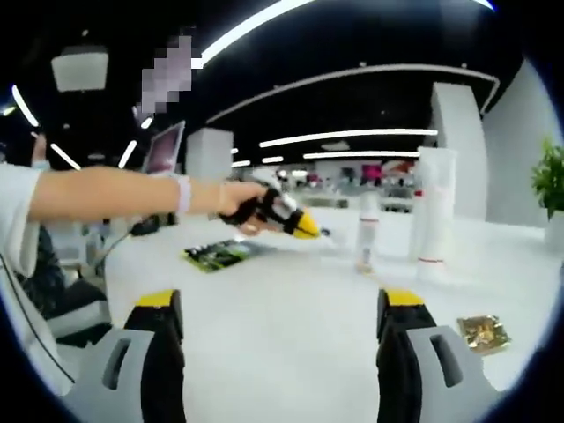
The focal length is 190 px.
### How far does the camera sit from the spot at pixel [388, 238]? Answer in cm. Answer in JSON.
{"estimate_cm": 45.3}

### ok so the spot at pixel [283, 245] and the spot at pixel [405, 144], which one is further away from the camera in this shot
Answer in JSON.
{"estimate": "spot at pixel [405, 144]"}

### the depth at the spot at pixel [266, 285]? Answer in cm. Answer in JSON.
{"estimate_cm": 23.5}

